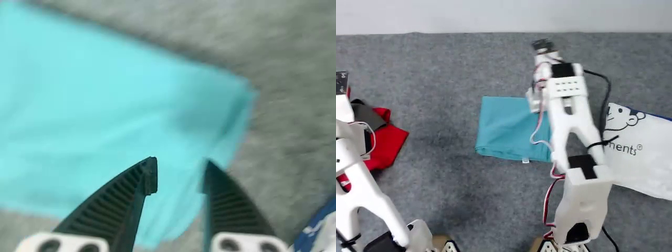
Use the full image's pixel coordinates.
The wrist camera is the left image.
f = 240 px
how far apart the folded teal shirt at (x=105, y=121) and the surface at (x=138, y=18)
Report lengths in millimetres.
I'd say 78 millimetres.
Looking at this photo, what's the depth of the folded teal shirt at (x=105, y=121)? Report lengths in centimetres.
18.1 centimetres.
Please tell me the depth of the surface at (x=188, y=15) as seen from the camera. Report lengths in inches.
Around 6.4 inches.
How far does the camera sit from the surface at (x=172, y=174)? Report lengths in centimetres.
That's 19.2 centimetres.
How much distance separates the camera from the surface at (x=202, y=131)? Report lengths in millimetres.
It's roughly 183 millimetres from the lens.
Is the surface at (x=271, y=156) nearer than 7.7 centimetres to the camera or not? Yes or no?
No.
